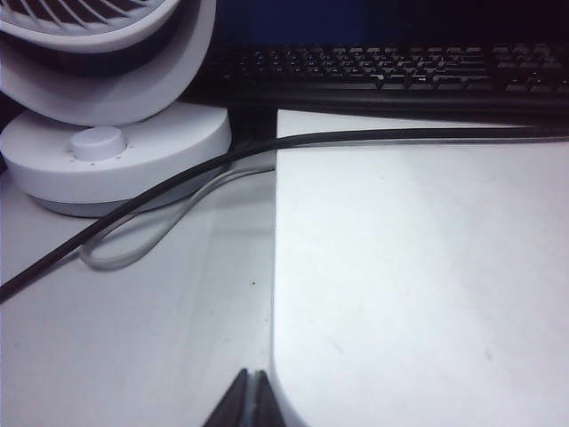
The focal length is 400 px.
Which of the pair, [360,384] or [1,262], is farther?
[1,262]

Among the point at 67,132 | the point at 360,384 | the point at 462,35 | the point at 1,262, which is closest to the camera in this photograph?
the point at 360,384

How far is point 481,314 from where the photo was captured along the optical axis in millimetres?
184

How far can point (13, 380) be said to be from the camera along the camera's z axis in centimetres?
21.2

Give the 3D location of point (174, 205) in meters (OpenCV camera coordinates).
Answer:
(-0.096, -0.007, 0.330)

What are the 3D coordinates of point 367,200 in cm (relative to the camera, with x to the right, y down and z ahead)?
(4.8, -0.9, 25.6)

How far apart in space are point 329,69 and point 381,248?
232 mm

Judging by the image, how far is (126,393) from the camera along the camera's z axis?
0.204 meters

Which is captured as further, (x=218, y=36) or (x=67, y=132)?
(x=218, y=36)

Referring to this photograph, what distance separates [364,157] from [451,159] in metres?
0.062

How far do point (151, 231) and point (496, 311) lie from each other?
0.235m

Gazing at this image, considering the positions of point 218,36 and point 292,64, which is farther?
point 218,36

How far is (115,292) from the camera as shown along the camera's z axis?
0.259m

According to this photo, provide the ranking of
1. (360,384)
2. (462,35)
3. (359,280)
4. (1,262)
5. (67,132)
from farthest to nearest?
(462,35), (67,132), (1,262), (359,280), (360,384)

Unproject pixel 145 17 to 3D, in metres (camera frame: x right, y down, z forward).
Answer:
(-0.097, -0.131, 0.269)

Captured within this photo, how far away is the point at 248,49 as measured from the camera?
45.4 cm

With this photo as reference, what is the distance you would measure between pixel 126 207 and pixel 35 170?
3.10 inches

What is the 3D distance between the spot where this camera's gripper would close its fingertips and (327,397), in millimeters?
72

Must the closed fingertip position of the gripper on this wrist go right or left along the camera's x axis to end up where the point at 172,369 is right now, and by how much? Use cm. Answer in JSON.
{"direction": "left", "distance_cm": 5.3}

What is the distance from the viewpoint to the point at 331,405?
15.3cm

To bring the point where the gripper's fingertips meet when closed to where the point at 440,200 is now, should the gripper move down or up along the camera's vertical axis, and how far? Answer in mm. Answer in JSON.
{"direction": "up", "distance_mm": 47}

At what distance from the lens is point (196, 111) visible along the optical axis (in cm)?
37.1

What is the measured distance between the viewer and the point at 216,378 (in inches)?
8.21

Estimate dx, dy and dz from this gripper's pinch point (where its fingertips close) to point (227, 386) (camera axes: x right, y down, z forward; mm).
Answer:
(-23, 49, 110)

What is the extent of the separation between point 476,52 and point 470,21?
0.113m

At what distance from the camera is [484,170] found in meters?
0.281

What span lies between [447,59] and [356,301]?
29.8 centimetres
